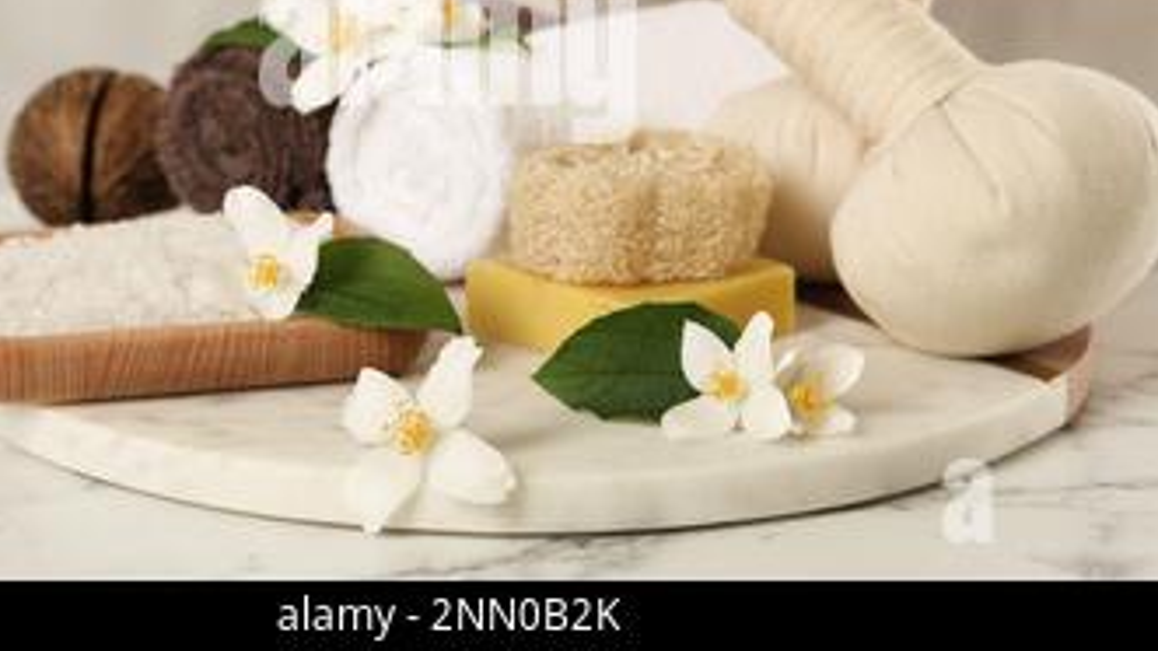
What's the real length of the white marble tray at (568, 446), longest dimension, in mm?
Around 270 millimetres, longest side.
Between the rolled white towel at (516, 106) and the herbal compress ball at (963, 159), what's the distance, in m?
Somewhere around 0.156 metres.
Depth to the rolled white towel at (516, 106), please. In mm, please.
I'd say 1085 millimetres.
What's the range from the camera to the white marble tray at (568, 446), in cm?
Close to 92.9 centimetres.
